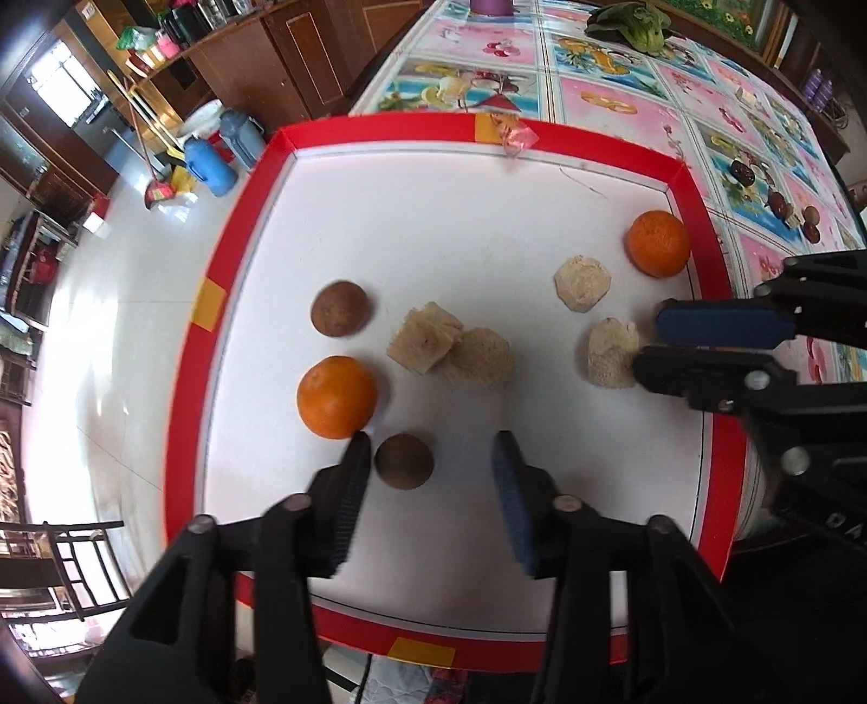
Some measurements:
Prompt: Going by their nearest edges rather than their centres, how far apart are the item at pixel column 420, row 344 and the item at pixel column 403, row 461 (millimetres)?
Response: 23

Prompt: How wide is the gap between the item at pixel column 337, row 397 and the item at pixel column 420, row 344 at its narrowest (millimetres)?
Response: 9

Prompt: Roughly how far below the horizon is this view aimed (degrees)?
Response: 73

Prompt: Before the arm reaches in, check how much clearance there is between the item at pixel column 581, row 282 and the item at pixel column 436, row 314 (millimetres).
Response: 49

